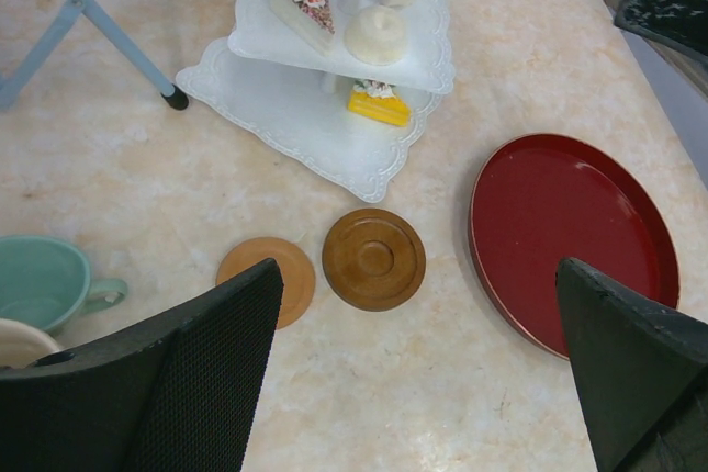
Operator: Which direction should the teal cup seen at <17, 280> be pushed, toward the camera or away from the camera, so it ends up the same distance from the lens as the yellow wedge seen at <379, 105>?
Robot: Away from the camera.
Operator: Would a rightward sideways sweep of the gripper, in the camera's view, be the direction that could clip the yellow wedge seen at <379, 105>?
Robot: No.
Operator: Suppose the teal cup seen at <17, 280> and the yellow wedge seen at <379, 105> were shifted, keeping their distances from the camera, so it looked straight through both. Which would be at the back, the yellow wedge seen at <379, 105> or the teal cup seen at <17, 280>?
Robot: The yellow wedge.
Operator: Suppose the picture is mirrored left-to-right. Is the yellow wedge seen at <379, 105> then to the left or right of the teal cup seen at <17, 280>?
Robot: Left.
